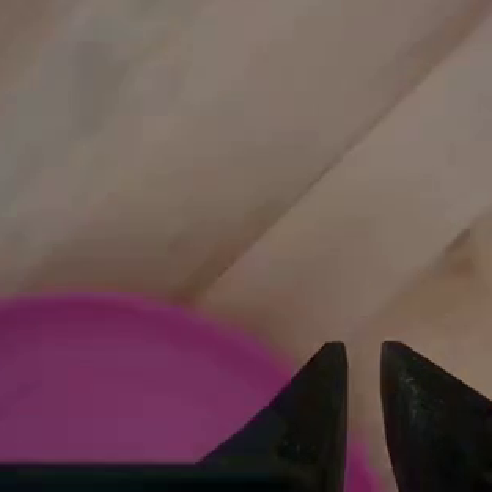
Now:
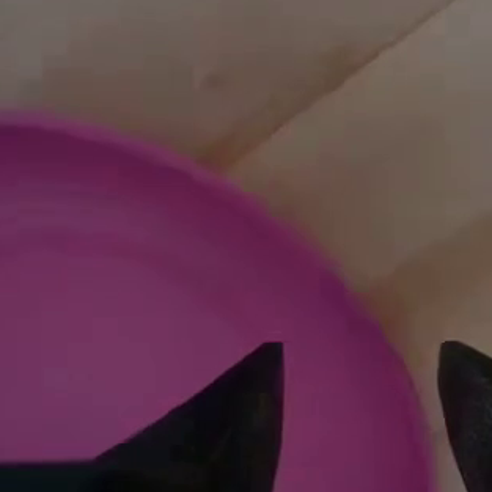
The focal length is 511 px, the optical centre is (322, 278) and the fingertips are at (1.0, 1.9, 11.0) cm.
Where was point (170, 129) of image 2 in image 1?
[152, 280]
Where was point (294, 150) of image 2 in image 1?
[245, 278]
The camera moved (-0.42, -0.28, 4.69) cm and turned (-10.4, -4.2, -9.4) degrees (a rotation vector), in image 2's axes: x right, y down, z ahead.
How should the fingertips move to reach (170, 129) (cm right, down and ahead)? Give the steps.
Match in image 1: (152, 280)
Lens distortion: small
With the camera's turn undone = (152, 280) rotated by (10.4, 4.2, 9.4) degrees = (199, 163)
Disparity in y = 163 - 129 = 34 px
Pixels from centre = 163 - 278 = -115 px
Depth = (focal length × move down - pixels from centre × move ahead) / disparity = (511 × (-0.28) - (-115) × 4.69) / 34 = (-143.08 - (-539.35)) / 34 = 396.27 / 34 = 11.7 cm
Right of the camera = (x - centre x) × depth / focal length = (170 - 322) × 11.7 / 511 = -3.5 cm
Down from the camera = (y - centre y) × depth / focal length = (129 - 278) × 11.7 / 511 = -3.4 cm
Offset = (right, down, depth) - fingertips = (-3.5, -3.4, 11.7) - (1.0, 1.9, 11.0) = (-4.5, -5.3, 0.7) cm
Is that point where the fingertips would close? no
